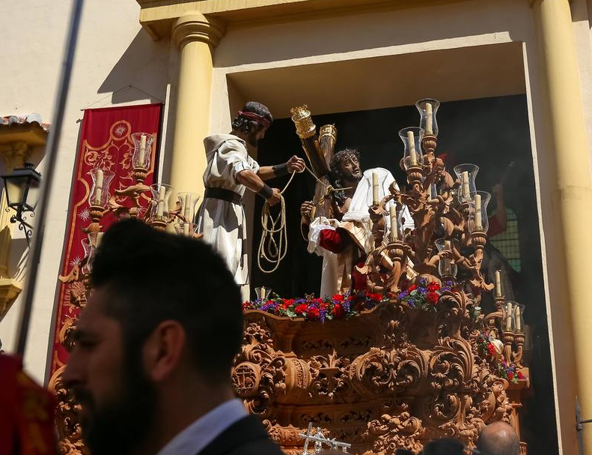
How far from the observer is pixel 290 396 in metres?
7.76

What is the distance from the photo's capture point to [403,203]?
7728 millimetres

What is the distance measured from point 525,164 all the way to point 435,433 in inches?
193

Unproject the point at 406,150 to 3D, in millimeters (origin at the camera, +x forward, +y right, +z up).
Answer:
(7978, 961, 669)

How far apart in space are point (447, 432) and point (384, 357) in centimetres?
77

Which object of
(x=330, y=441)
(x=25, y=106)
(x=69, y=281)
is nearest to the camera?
(x=330, y=441)

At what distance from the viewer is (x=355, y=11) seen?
9956 millimetres

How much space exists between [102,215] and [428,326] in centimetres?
322

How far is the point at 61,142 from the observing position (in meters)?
10.6

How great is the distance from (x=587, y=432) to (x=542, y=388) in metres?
2.32

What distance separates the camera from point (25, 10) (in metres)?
11.6

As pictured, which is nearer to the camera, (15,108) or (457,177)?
(457,177)

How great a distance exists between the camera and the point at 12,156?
10.6 meters

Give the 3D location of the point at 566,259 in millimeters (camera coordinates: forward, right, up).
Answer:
(8190, 2419, -288)

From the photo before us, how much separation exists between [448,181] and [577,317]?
5.37 feet

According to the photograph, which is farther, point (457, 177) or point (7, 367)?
point (457, 177)

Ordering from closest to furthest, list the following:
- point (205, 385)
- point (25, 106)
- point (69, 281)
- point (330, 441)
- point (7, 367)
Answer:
point (7, 367) → point (205, 385) → point (330, 441) → point (69, 281) → point (25, 106)

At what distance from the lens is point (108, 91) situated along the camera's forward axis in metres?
10.6

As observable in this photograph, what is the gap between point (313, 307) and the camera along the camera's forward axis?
7.91 meters

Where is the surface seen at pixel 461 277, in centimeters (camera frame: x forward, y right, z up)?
(775, 139, -42)

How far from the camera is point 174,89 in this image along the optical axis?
10.3 m

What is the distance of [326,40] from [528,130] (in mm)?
2731

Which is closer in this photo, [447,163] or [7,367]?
[7,367]
